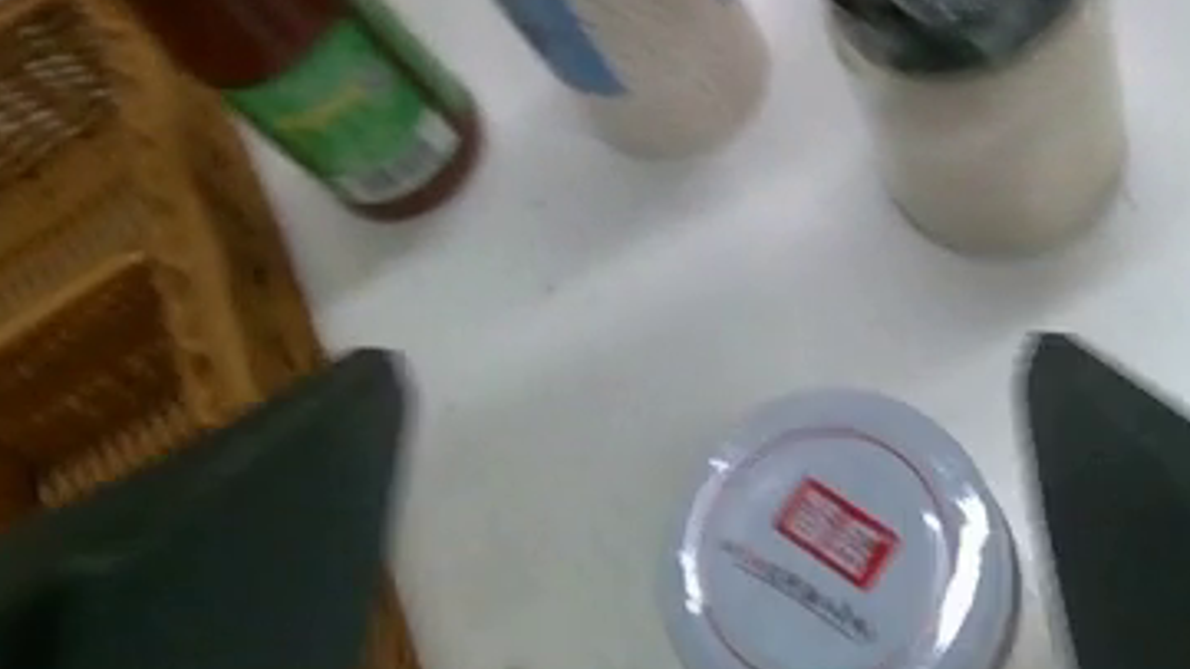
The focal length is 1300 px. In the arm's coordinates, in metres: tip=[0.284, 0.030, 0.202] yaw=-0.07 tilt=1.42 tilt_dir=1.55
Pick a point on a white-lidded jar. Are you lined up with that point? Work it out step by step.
White-lidded jar: pixel (848, 601)
Where the gripper would land if lowered straight down: (889, 560)
Error right in the image ~ -0.008 m
Error up in the image ~ -0.007 m
Image right, in the arm's axes = (cos(yaw), sin(yaw)) = (cos(-0.07), sin(-0.07)) = (0.998, -0.070)
Image up, in the arm's axes = (-sin(yaw), cos(yaw)) = (0.070, 0.998)
Move = error right * image right + error up * image up = -0.008 * (0.998, -0.070) + (-0.007) * (0.070, 0.998) = (-0.008, -0.006) m
New position = tip + move = (0.284, 0.030) + (-0.008, -0.006) = (0.276, 0.024) m
Distance to move = sqrt((-0.008)**2 + (-0.006)**2) = 0.010 m
Lined up (within 0.02 m)? 0.010 < 0.02, so yes
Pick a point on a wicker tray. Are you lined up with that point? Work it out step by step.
Wicker tray: pixel (11, 192)
Where the gripper would land if lowered straight down: (889, 560)
Error right in the image ~ -0.314 m
Error up in the image ~ 0.171 m
Image right, in the arm's axes = (cos(yaw), sin(yaw)) = (cos(-0.07), sin(-0.07)) = (0.998, -0.070)
Image up, in the arm's axes = (-sin(yaw), cos(yaw)) = (0.070, 0.998)
Move = error right * image right + error up * image up = -0.314 * (0.998, -0.070) + 0.171 * (0.070, 0.998) = (-0.301, 0.193) m
New position = tip + move = (0.284, 0.030) + (-0.301, 0.193) = (-0.017, 0.223) m
Distance to move = sqrt((-0.301)**2 + 0.193**2) = 0.358 m
Lined up (within 0.02 m)? 0.358 >= 0.02, so no
